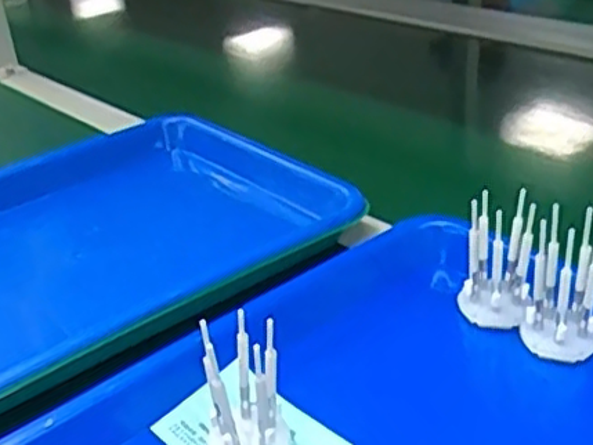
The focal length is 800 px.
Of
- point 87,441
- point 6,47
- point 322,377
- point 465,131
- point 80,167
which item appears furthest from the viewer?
point 465,131

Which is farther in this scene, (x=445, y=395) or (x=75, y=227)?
(x=75, y=227)

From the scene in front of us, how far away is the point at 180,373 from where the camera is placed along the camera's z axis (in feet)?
1.325

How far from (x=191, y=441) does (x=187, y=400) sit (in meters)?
0.025

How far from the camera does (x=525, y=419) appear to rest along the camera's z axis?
0.405 metres

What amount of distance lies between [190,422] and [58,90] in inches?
29.10

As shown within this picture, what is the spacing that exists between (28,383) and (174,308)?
88 millimetres

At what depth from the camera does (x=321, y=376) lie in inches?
16.71

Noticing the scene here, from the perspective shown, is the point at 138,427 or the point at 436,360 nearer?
the point at 138,427

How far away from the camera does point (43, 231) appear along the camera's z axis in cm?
63.8

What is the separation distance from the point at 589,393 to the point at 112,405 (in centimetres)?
23.8

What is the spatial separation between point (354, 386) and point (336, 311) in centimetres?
5.4

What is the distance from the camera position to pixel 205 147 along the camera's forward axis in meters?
0.676

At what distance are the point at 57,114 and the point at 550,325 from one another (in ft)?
2.612

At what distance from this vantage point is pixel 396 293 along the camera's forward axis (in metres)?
0.484

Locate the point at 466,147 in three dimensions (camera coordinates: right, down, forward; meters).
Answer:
(0.371, -0.165, 1.768)

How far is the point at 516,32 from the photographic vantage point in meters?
1.652

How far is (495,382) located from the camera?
0.429m

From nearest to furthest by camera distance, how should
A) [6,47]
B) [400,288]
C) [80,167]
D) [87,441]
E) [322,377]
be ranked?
1. [87,441]
2. [322,377]
3. [400,288]
4. [80,167]
5. [6,47]

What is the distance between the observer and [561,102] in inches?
101.10

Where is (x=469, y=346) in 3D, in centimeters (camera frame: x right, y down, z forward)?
(9.7, 6.9, 45.3)

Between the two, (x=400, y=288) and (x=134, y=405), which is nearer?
(x=134, y=405)

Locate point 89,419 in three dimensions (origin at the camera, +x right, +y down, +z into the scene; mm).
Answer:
(-100, 95, 381)
